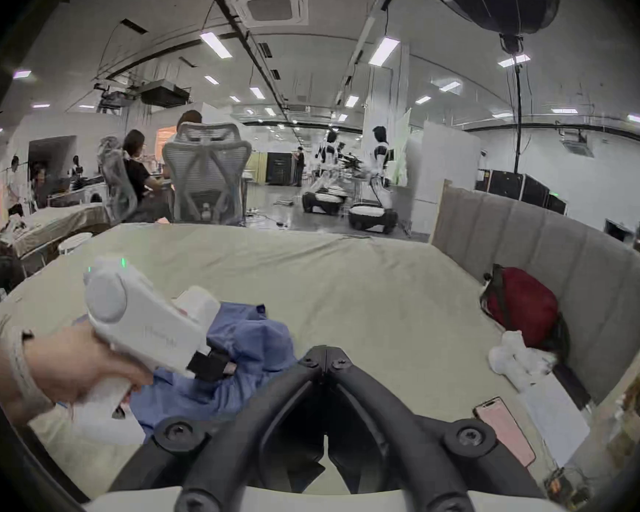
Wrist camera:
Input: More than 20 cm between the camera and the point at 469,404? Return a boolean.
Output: True
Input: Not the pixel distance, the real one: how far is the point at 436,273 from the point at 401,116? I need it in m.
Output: Roughly 5.743 m
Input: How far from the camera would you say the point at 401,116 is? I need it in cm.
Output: Roughly 461.3 cm
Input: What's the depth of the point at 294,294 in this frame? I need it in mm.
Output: Roughly 540 mm
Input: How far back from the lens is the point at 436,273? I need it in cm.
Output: Roughly 72.7 cm
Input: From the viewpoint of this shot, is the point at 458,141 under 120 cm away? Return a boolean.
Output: False
